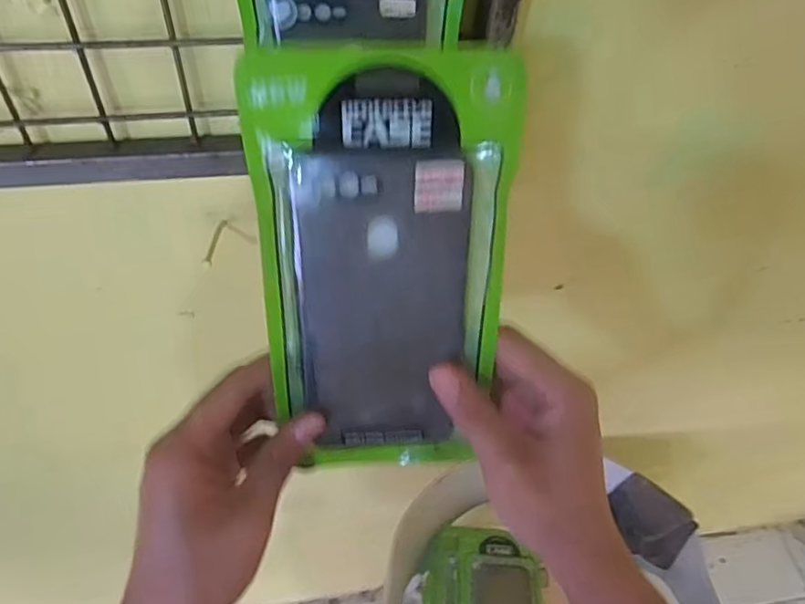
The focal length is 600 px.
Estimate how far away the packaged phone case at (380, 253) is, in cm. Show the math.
Endpoints: (380, 44), (380, 462)
Actual span ≈ 19.1 cm
Span in the image = 462 − 44 = 418 px
Depth = focal length × actual span / span in the image = 600 × 19.1 / 418 = 27.4 cm
